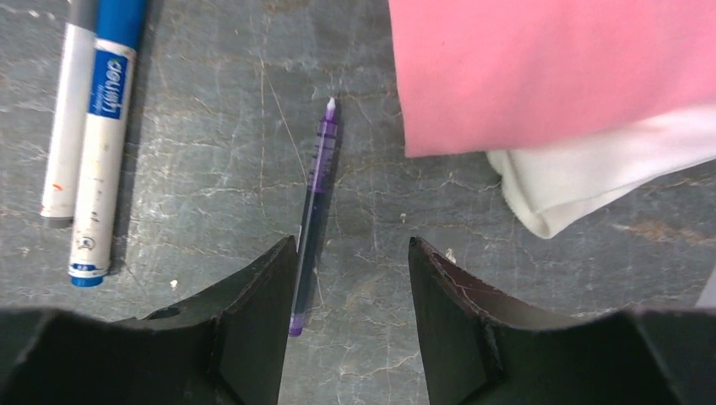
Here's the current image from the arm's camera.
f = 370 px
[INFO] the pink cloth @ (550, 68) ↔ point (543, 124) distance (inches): 0.9
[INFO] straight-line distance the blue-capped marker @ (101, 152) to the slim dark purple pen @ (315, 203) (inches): 3.8
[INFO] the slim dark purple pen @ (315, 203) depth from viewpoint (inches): 7.1
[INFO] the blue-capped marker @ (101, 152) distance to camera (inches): 6.3
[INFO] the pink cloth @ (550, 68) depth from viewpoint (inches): 6.0
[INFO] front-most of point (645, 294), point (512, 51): point (512, 51)
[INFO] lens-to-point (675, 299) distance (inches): 8.1
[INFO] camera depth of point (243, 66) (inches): 6.7
